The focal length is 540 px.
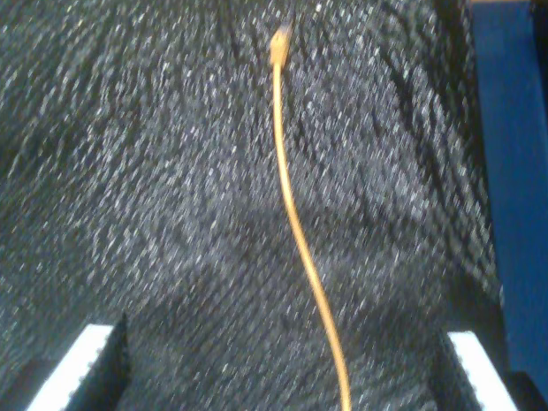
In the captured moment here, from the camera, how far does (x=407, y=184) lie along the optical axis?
446 mm

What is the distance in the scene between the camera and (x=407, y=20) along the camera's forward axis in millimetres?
468

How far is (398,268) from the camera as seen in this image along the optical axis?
1.432 feet

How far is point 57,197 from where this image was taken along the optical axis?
0.447m

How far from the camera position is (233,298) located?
1.423ft

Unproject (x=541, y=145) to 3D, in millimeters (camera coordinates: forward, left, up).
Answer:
(493, -245, 55)

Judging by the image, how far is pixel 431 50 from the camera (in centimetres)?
46.4

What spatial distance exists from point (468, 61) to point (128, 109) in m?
0.293

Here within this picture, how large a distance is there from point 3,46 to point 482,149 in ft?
1.370

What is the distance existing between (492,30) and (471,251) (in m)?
0.226

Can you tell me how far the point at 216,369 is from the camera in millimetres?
424

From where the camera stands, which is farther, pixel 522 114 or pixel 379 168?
pixel 522 114

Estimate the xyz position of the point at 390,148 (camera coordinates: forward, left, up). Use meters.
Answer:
(0.451, -0.098, 0.048)

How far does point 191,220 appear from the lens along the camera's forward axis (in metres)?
0.445

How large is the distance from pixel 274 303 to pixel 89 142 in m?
0.204
